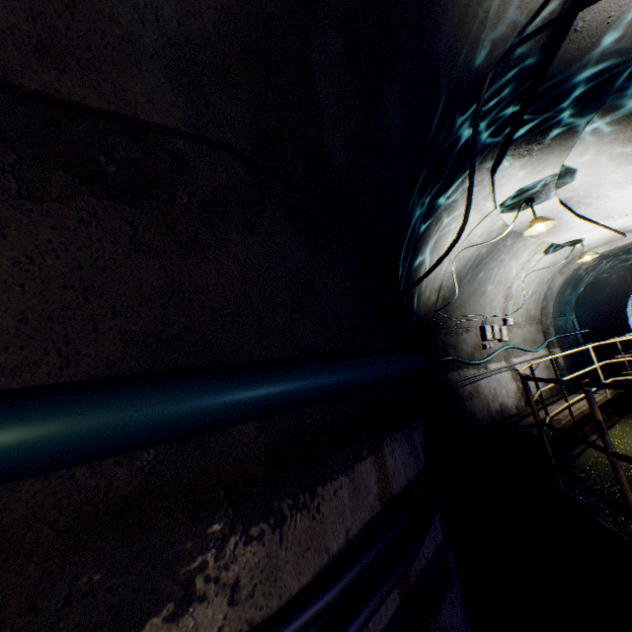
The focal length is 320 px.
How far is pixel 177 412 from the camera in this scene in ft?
1.79

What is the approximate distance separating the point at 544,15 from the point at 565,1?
0.47 feet

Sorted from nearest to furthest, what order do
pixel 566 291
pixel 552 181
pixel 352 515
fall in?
1. pixel 352 515
2. pixel 552 181
3. pixel 566 291

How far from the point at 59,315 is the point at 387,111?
1543 millimetres

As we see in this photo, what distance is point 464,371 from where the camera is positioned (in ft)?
23.3

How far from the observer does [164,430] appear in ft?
1.77

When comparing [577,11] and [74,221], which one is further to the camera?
[577,11]

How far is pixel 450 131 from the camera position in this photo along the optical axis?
269cm

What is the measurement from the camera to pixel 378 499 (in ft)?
3.52

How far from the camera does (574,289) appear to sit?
11344mm

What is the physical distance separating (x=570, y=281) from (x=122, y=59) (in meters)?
13.6

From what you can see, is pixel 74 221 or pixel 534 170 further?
pixel 534 170

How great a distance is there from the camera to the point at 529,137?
3.46 meters

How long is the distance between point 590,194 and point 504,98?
363 cm

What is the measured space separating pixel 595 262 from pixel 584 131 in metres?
9.38

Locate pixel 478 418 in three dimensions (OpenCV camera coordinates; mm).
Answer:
(3556, 2238, 6918)

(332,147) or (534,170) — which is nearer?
(332,147)

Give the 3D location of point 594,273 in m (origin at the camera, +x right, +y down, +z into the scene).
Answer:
(10.18, -1.57, 11.53)

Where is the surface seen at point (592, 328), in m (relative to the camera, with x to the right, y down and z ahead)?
(12.35, 0.55, 14.09)

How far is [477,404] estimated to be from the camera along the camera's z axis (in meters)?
7.05

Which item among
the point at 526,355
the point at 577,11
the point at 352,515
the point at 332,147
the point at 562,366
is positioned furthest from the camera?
the point at 562,366

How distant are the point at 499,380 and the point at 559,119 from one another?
6275mm

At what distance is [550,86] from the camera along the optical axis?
281 centimetres
